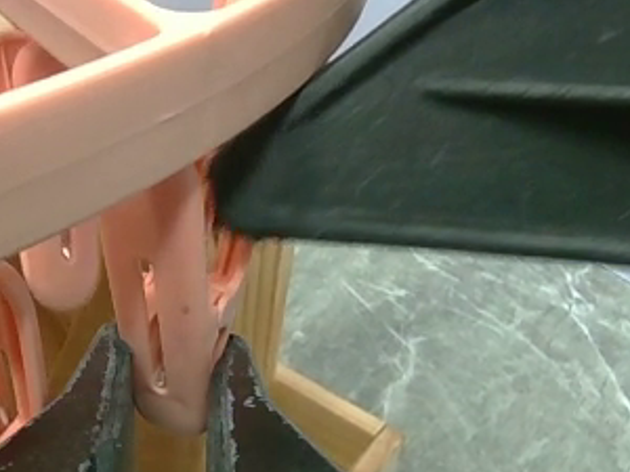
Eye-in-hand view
pink clip pixel: 179,290
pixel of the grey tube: Not in view
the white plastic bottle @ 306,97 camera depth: No white plastic bottle visible
